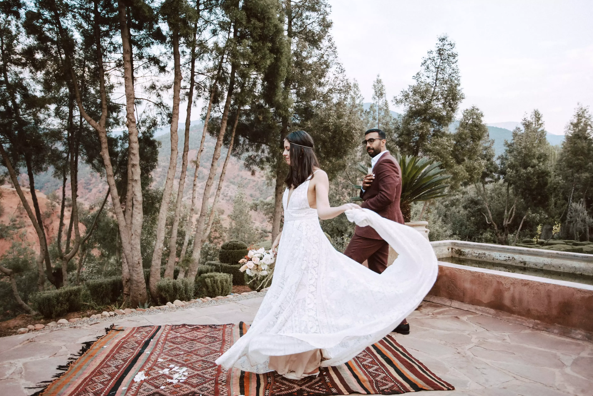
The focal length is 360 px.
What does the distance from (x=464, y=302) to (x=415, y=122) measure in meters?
15.1

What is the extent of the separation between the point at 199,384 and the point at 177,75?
7812 millimetres

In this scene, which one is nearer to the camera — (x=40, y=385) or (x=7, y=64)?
(x=40, y=385)

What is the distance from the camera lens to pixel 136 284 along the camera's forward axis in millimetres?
8458

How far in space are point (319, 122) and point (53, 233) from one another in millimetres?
19195

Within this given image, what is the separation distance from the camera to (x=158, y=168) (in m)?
36.2

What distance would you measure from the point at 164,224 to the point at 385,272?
6.98 meters

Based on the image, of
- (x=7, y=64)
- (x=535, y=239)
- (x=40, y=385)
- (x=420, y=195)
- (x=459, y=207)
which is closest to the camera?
(x=40, y=385)

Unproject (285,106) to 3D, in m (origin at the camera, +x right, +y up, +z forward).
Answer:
(-0.39, 3.28, 12.81)

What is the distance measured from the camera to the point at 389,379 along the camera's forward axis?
8.60ft

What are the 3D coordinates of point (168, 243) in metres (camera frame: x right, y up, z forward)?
(-7.04, -2.50, 19.63)

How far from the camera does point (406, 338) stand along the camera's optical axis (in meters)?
3.49

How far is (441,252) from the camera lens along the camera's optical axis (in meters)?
6.17

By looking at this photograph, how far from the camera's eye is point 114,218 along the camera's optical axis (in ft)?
54.5

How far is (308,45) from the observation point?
1465 cm

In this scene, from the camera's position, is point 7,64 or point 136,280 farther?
point 7,64

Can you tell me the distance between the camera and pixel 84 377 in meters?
2.69

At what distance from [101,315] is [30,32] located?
8.62m

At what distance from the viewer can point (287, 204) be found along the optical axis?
2.80 meters

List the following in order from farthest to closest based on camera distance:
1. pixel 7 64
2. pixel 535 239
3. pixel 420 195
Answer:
pixel 535 239 → pixel 7 64 → pixel 420 195

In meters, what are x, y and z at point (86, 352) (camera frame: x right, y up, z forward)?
(-1.89, -1.39, 3.22)

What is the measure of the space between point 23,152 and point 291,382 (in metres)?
13.5

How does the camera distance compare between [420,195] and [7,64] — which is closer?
[420,195]
